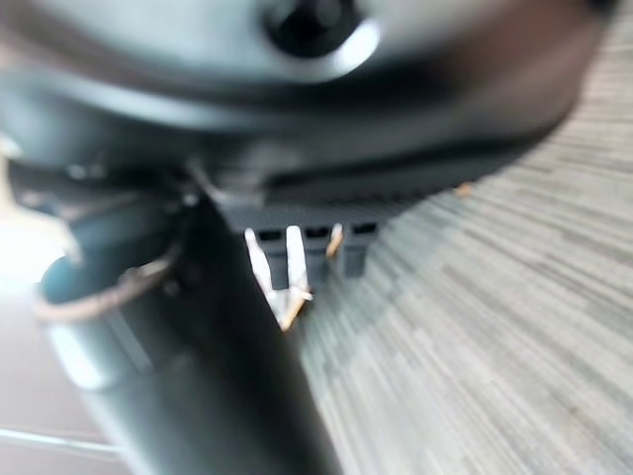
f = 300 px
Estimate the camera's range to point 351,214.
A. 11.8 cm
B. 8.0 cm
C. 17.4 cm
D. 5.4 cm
B.
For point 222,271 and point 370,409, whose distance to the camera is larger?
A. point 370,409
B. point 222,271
A.
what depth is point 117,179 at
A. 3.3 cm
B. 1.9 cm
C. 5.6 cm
C.
